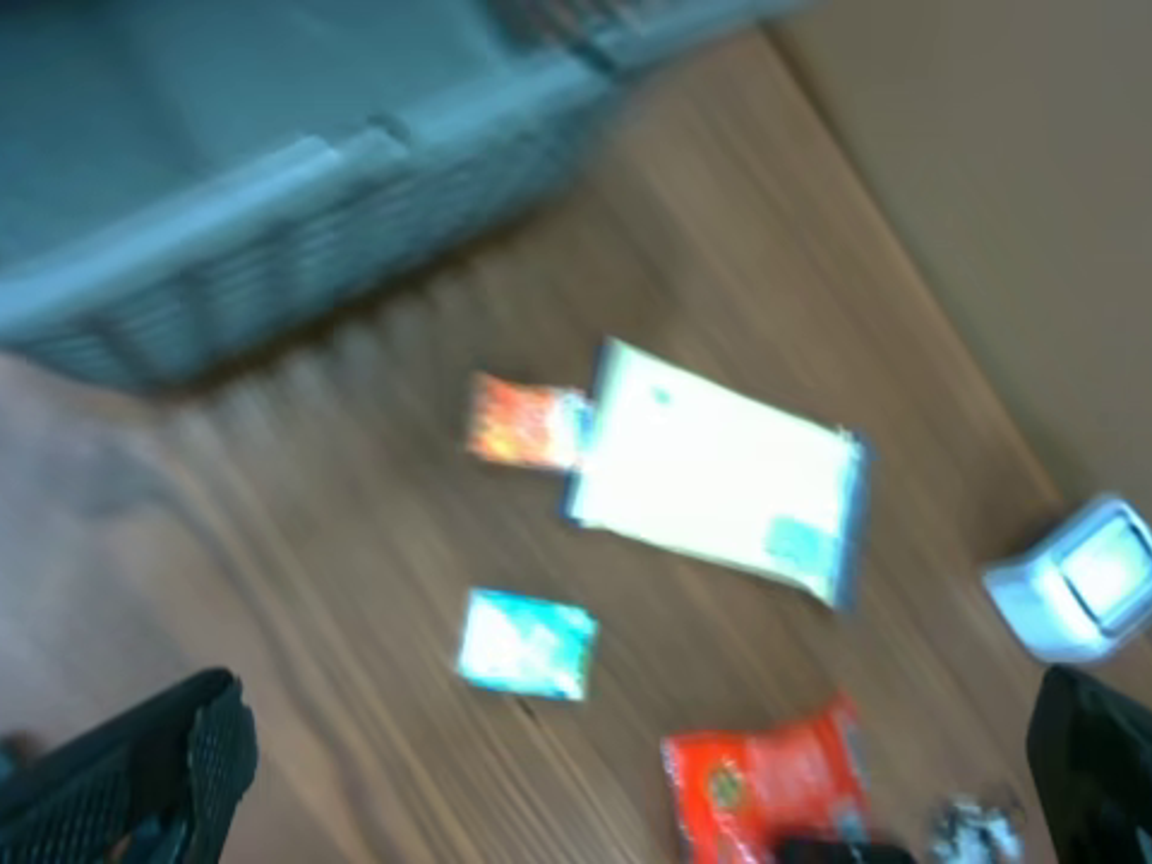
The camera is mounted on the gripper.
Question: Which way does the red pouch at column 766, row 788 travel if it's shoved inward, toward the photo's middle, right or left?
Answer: Left.

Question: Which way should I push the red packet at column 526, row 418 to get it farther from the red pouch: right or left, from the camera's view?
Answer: Left.

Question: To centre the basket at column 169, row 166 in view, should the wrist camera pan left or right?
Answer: Left.

